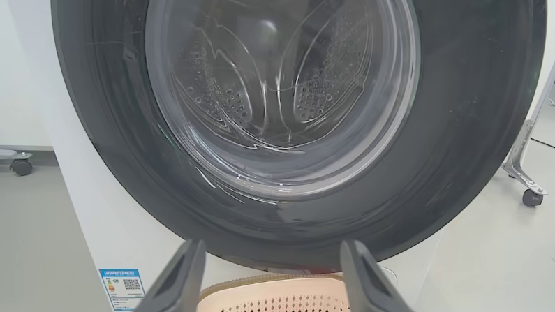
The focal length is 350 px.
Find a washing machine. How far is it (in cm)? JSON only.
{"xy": [287, 88], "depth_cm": 47.7}
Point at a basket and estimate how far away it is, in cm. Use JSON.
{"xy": [293, 303], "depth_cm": 58.3}
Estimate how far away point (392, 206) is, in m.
0.399
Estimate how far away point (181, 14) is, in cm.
40.1
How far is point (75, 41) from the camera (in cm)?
36.8
